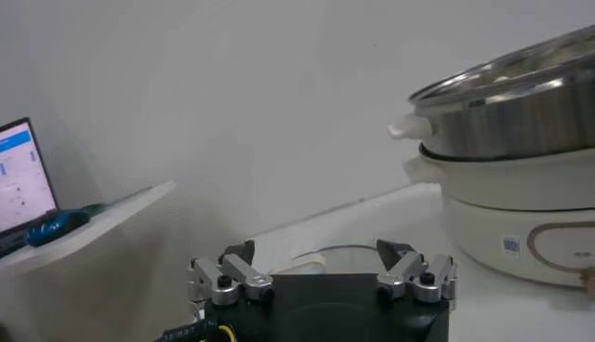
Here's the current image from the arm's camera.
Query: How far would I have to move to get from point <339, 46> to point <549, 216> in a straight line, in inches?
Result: Point <339, 46> and point <549, 216> sit about 20 inches from each other.
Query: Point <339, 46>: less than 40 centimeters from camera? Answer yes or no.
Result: no
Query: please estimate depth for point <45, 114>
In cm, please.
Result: The distance between the lens and point <45, 114> is 77 centimeters.
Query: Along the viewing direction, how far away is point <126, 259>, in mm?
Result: Point <126, 259> sits 852 millimeters from the camera.
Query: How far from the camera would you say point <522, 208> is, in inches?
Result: Measured from the camera, point <522, 208> is 12 inches away.
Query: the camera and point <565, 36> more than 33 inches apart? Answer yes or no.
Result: no
